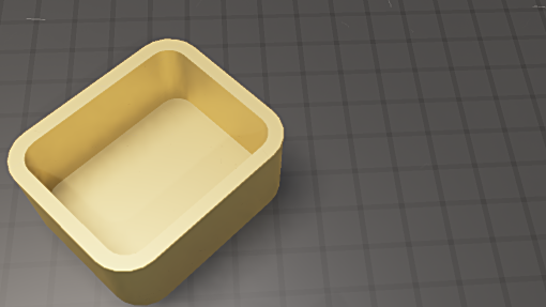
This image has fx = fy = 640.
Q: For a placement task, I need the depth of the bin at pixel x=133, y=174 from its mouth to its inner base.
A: ~3.6 centimeters
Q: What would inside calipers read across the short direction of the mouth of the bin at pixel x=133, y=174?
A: ~6.6 centimeters
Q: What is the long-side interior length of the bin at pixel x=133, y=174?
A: ~8.3 centimeters
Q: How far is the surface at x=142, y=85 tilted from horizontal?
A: ~90 degrees
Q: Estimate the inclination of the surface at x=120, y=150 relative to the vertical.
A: ~90 degrees
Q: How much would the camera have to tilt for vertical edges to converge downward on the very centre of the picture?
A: ~31 degrees
